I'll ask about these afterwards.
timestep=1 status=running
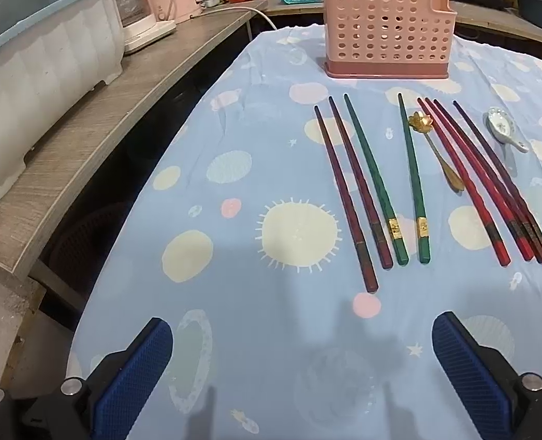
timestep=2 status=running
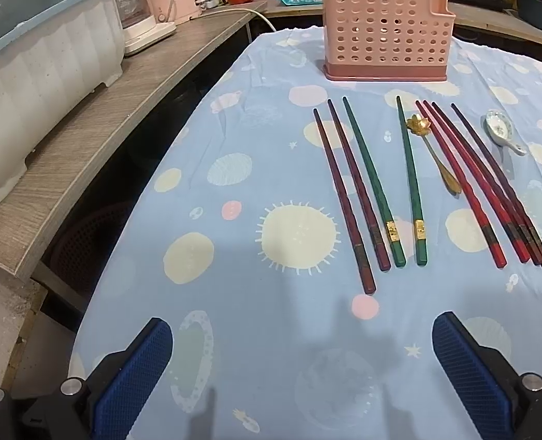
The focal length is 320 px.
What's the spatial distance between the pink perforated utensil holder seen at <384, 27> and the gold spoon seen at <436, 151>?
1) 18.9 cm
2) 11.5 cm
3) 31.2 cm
1)
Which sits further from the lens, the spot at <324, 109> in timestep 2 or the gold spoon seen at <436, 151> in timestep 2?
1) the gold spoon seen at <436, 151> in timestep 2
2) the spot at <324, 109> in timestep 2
2)
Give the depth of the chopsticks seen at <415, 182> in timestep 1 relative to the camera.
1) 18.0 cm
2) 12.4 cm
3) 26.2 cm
3)
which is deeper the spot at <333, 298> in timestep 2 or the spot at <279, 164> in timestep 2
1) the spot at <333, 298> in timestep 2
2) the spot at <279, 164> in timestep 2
2)
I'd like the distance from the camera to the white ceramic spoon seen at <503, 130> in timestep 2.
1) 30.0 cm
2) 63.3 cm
1)
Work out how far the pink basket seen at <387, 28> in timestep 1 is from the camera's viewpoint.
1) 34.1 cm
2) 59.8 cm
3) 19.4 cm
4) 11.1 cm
1)
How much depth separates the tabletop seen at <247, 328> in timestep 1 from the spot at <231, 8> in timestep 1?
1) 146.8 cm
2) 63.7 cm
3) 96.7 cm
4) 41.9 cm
4)
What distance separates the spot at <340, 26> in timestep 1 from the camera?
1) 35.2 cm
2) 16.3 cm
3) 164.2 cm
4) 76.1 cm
1)
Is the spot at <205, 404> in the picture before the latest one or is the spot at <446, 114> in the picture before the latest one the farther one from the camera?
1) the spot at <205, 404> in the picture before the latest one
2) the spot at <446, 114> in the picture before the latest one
2)
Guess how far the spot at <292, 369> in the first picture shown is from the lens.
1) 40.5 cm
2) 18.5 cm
2)
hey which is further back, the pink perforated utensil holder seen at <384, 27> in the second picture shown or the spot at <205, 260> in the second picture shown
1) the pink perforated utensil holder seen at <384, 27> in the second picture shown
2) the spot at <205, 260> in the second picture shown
1)
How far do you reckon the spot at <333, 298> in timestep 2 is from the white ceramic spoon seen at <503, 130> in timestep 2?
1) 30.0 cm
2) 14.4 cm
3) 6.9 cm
1)
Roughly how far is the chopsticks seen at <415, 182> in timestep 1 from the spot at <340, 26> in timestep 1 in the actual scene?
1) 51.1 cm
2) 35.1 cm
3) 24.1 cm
3)
